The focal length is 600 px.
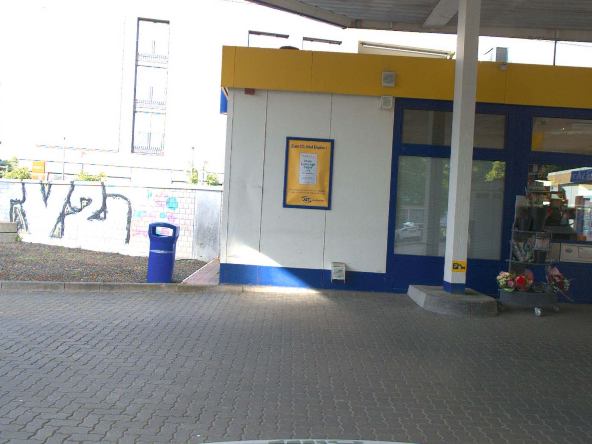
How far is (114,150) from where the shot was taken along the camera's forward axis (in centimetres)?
3874

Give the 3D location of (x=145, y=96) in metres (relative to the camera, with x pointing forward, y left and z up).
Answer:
(39.03, 9.85, 7.88)

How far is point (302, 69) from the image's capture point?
29.9ft

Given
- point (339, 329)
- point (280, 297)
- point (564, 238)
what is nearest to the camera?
point (339, 329)

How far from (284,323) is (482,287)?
373 cm

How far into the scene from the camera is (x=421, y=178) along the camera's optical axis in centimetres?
937

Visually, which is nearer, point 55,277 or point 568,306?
point 568,306

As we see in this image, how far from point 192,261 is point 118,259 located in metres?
1.75

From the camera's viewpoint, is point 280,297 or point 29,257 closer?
point 280,297

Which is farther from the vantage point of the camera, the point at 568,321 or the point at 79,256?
the point at 79,256

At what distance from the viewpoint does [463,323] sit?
7.42m

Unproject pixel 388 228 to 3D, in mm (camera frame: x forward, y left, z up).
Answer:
(9308, -1432, -88)

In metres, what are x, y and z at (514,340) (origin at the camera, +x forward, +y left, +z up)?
(6.84, -2.48, -1.28)

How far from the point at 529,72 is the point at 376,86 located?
7.76 feet

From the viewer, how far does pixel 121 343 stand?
20.2ft

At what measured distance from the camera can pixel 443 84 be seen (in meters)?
9.17

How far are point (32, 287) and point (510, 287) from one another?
23.2 ft

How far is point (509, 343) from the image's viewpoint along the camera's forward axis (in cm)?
658

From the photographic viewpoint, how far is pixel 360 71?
9149 millimetres

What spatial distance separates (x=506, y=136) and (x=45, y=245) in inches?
523

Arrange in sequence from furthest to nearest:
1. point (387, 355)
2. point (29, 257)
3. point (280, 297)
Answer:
point (29, 257), point (280, 297), point (387, 355)

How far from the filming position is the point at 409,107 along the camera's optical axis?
30.5 ft

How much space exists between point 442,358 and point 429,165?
13.3 feet
